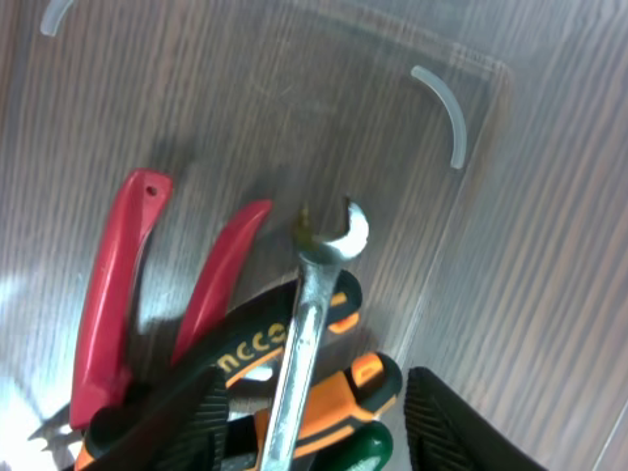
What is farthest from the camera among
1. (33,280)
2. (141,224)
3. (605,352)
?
(605,352)

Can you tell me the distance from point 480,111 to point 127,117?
12.1 cm

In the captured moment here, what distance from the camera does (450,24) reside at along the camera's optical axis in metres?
0.141

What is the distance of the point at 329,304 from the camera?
11.9 cm

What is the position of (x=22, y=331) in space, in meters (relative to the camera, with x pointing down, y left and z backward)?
(0.035, 0.107, -0.157)

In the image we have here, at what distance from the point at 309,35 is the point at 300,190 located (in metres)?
0.051

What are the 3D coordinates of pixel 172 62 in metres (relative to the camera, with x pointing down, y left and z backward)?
(-0.057, 0.046, -0.139)

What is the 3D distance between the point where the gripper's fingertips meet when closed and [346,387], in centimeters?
5.1

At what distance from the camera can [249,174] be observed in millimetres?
149

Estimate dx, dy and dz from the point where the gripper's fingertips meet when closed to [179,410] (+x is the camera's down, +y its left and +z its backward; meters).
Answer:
(-0.005, 0.023, 0.024)

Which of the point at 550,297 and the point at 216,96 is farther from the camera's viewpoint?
the point at 550,297

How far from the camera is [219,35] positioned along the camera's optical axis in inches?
5.42

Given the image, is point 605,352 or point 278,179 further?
point 605,352

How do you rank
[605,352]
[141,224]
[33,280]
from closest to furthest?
[141,224] → [33,280] → [605,352]

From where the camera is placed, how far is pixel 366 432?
0.474 feet

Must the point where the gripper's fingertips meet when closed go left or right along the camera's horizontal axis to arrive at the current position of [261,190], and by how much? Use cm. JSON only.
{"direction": "left", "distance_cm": 1.9}

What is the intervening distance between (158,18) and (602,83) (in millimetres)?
154

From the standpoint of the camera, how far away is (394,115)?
147 mm

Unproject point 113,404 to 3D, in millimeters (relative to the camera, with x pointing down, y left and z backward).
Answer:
(56, 66, -140)

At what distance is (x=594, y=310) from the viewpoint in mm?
170

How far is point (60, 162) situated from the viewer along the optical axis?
144 mm

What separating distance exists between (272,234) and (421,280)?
0.059m

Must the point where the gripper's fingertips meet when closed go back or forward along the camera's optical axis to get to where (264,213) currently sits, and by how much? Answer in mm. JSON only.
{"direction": "forward", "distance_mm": 44}

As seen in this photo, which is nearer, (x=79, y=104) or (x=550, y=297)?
(x=79, y=104)

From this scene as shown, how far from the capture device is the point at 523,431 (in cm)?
18.2

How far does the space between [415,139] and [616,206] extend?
8.4cm
